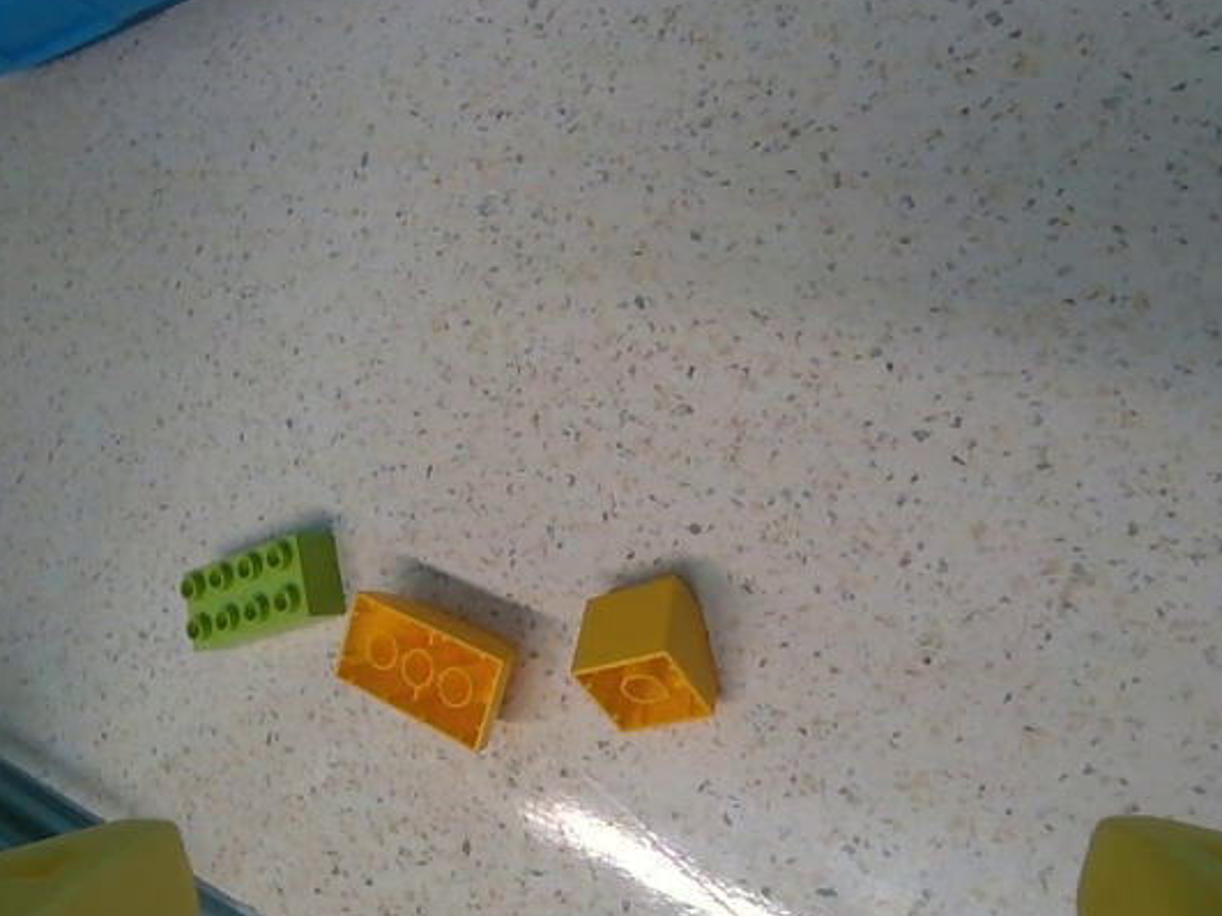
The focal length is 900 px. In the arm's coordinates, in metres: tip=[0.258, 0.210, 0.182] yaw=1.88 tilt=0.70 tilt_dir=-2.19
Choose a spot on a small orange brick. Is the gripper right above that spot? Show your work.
Small orange brick: pixel (645, 652)
Where the gripper would land: (912, 700)
Error right in the picture ≈ -0.065 m
Error up in the picture ≈ 0.013 m
Picture right, in the arm's axes = (cos(yaw), sin(yaw)) = (cos(1.88), sin(1.88)) = (-0.304, 0.953)
Picture up, in the arm's axes = (-sin(yaw), cos(yaw)) = (-0.953, -0.304)
Move = error right · picture right + error up · picture up = -0.065 · (-0.304, 0.953) + 0.013 · (-0.953, -0.304) = (0.007, -0.066) m
Goal = tip + move = (0.258, 0.210) + (0.007, -0.066) = (0.265, 0.144) m
Length of the move = √(0.007² + (-0.066)²) = 0.066 m
Lined up (within 0.02 m)? 0.066 ≥ 0.02, so no
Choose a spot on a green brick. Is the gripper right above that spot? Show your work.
Green brick: pixel (263, 590)
Where the gripper would land: (912, 700)
Error right in the picture ≈ -0.226 m
Error up in the picture ≈ 0.032 m
Picture right, in the arm's axes = (cos(yaw), sin(yaw)) = (cos(1.88), sin(1.88)) = (-0.304, 0.953)
Picture up, in the arm's axes = (-sin(yaw), cos(yaw)) = (-0.953, -0.304)
Move = error right · picture right + error up · picture up = -0.226 · (-0.304, 0.953) + 0.032 · (-0.953, -0.304) = (0.038, -0.225) m
Goal = tip + move = (0.258, 0.210) + (0.038, -0.225) = (0.296, -0.015) m
Length of the move = √(0.038² + (-0.225)²) = 0.228 m
Lined up (within 0.02 m)? 0.228 ≥ 0.02, so no
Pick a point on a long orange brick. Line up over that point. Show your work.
Long orange brick: pixel (424, 673)
Where the gripper would land: (912, 700)
Error right in the picture ≈ -0.150 m
Error up in the picture ≈ 0.004 m
Picture right, in the arm's axes = (cos(yaw), sin(yaw)) = (cos(1.88), sin(1.88)) = (-0.304, 0.953)
Picture up, in the arm's axes = (-sin(yaw), cos(yaw)) = (-0.953, -0.304)
Move = error right · picture right + error up · picture up = -0.150 · (-0.304, 0.953) + 0.004 · (-0.953, -0.304) = (0.042, -0.144) m
Goal = tip + move = (0.258, 0.210) + (0.042, -0.144) = (0.300, 0.066) m
Length of the move = √(0.042² + (-0.144)²) = 0.150 m
Lined up already (within 0.02 m)? 0.150 ≥ 0.02, so no
